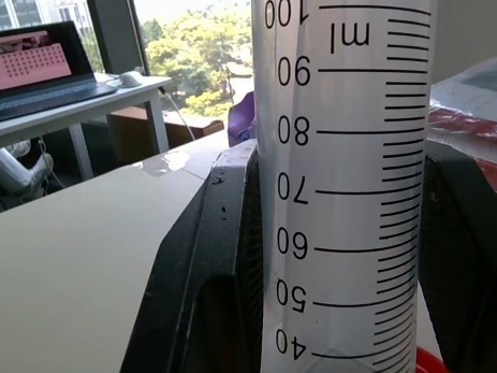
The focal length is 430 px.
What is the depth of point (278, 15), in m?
0.070
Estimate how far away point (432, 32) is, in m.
0.071
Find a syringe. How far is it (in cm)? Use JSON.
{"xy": [350, 148], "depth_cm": 6.8}
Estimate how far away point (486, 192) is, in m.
0.071
